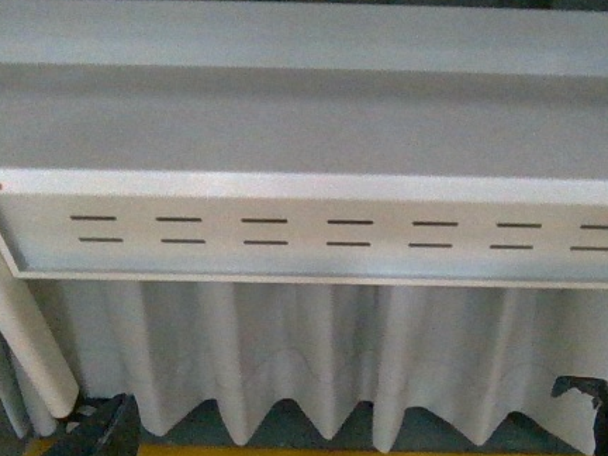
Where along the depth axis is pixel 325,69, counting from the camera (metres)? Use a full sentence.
Pixel 325,69 lies at roughly 0.60 m from the camera.
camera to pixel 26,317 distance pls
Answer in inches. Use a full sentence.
Measured from the camera, pixel 26,317 is 26 in away.
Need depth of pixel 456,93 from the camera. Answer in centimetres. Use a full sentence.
Pixel 456,93 sits 56 cm from the camera.
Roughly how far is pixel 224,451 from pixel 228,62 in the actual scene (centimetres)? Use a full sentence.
The distance of pixel 224,451 from pixel 228,62 is about 53 cm.
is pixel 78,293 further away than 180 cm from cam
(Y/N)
N
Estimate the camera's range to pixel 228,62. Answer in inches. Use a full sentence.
Along the camera's viewing axis, pixel 228,62 is 23 in out.
